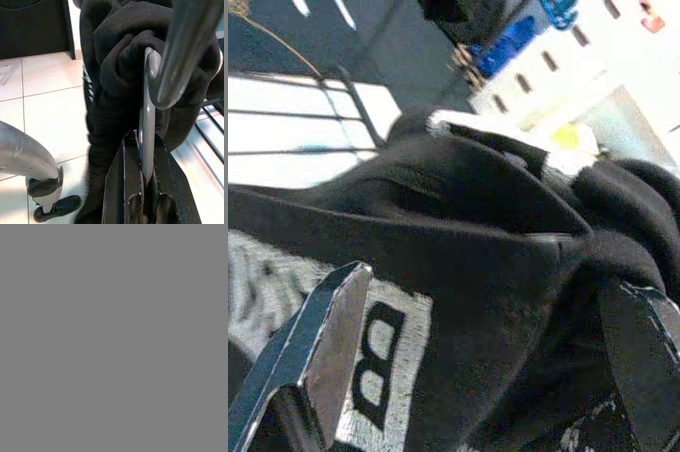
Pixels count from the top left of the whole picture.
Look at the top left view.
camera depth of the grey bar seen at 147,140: 7.0cm
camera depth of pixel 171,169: 7.1cm
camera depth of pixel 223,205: 79.2cm
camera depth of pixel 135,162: 7.2cm
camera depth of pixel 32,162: 43.4cm
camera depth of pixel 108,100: 11.7cm
